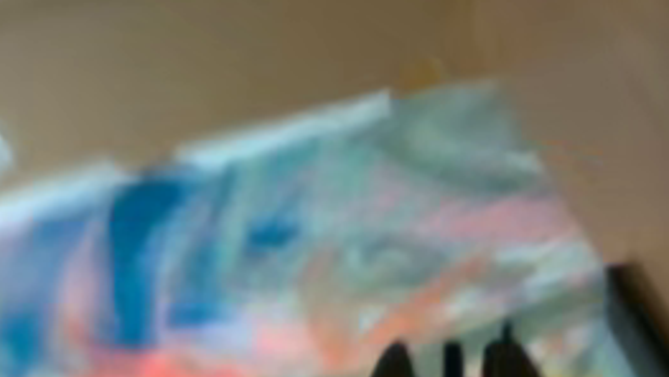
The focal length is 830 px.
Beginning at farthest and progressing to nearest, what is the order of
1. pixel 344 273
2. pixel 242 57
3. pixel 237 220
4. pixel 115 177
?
pixel 344 273
pixel 237 220
pixel 115 177
pixel 242 57

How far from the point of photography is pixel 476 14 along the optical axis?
801 mm

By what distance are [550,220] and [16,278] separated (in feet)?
2.104

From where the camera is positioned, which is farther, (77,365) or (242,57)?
(77,365)

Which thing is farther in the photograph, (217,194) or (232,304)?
(232,304)

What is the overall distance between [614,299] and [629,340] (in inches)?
1.16

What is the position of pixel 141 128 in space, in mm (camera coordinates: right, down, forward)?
(-195, -63, 875)

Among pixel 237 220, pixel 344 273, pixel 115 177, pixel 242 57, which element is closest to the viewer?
pixel 242 57

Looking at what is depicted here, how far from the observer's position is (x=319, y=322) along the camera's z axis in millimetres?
1117

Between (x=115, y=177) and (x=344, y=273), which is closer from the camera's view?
(x=115, y=177)

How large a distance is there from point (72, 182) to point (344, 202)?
0.976ft

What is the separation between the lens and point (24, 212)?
0.925 metres

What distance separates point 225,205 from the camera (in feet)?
3.150

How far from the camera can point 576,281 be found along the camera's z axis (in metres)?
1.149

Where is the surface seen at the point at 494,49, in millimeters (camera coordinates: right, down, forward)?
(153, -132, 769)

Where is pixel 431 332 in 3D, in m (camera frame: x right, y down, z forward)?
(0.138, 0.198, 1.169)

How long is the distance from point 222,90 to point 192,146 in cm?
7.8

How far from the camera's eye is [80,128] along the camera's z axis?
86.4 cm

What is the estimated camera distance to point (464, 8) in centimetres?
83.0

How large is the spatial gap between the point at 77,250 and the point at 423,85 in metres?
0.428

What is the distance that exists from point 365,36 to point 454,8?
3.77 inches

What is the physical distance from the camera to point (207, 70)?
0.839m

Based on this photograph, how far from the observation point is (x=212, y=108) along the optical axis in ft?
2.854
